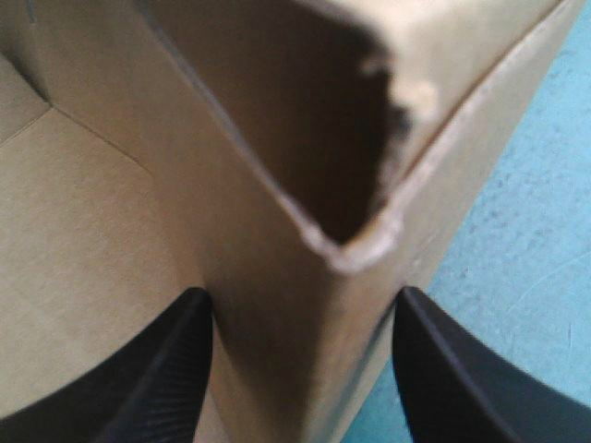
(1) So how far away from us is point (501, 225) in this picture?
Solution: 25.1 cm
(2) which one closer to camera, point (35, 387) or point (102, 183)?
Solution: Point (35, 387)
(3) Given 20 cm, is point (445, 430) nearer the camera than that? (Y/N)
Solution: Y
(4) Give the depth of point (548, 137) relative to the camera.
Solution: 27.2 cm
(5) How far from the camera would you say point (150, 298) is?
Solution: 24.9 cm
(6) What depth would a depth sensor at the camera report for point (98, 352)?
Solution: 23.8 cm
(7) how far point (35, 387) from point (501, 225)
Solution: 25.8 cm
